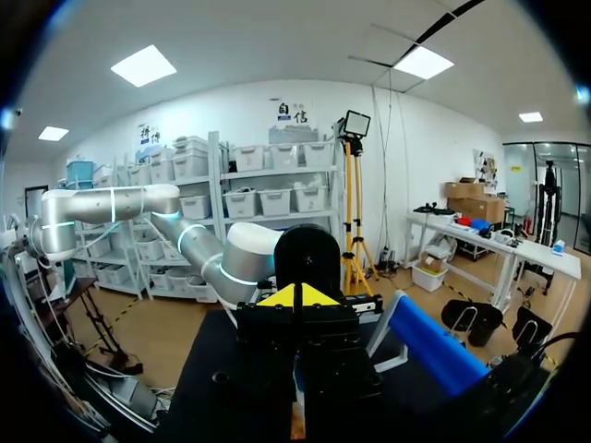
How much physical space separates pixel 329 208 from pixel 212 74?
2.132 meters

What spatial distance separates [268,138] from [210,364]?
2.234 metres

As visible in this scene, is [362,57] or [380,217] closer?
[362,57]

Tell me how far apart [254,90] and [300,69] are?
638 mm

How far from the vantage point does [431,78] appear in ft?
5.511

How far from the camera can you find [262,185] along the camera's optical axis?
2.138 meters

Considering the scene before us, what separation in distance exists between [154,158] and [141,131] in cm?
100.1

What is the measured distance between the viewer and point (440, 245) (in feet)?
7.647

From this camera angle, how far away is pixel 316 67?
1.824 metres

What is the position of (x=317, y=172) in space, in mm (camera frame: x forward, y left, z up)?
(1768, -162, 403)

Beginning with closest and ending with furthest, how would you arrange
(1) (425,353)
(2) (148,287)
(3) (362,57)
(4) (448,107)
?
(1) (425,353), (3) (362,57), (2) (148,287), (4) (448,107)

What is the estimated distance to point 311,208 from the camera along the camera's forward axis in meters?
1.783

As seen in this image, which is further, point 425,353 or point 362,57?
point 362,57

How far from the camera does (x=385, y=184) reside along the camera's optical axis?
245.1cm

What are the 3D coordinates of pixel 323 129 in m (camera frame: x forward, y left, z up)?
(2.243, -0.298, 1.067)

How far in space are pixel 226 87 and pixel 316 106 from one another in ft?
3.945

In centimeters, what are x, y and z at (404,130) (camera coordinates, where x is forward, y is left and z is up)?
(238.5, -155.9, 126.1)

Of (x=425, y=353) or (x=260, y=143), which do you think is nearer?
(x=425, y=353)

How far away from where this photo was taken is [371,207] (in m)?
2.467

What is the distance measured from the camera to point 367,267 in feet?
8.258

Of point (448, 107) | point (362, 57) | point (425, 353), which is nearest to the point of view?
point (425, 353)

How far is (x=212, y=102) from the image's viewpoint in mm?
2007

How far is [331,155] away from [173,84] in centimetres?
212.9
